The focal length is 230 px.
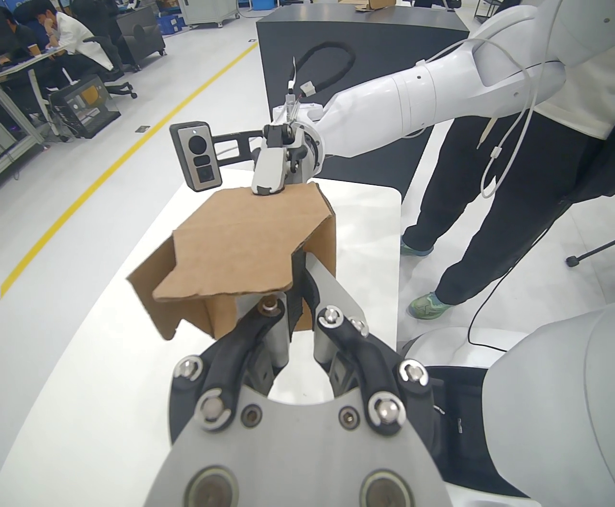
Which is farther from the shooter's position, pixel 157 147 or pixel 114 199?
pixel 157 147

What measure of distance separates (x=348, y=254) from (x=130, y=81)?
423.4cm

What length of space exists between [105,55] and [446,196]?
141.91 inches

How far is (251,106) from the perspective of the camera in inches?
90.99

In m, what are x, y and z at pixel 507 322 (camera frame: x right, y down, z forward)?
(0.983, 0.317, 1.028)

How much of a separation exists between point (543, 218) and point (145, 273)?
0.791 m

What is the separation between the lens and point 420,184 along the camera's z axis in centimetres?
157.7

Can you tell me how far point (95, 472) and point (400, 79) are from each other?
0.709m

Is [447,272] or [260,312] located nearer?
[260,312]

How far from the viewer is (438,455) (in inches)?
24.24

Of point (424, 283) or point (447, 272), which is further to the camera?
point (424, 283)

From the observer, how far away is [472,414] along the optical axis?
2.136 feet

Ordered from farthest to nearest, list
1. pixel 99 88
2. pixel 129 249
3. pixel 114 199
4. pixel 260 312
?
pixel 99 88
pixel 114 199
pixel 129 249
pixel 260 312

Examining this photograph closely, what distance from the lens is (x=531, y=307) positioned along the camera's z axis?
1.059m

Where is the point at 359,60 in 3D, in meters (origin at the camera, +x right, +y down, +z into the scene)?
(0.221, -0.714, 0.807)

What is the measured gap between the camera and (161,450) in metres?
0.322

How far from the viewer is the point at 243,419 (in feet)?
0.195

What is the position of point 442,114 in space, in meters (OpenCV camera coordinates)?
(0.197, -0.195, 0.303)

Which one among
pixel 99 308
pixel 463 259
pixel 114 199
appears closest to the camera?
pixel 99 308

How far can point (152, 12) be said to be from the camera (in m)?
3.133

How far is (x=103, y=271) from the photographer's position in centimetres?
128.4

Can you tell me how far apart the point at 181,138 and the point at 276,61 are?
94.5 cm

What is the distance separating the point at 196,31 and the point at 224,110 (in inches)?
156.96
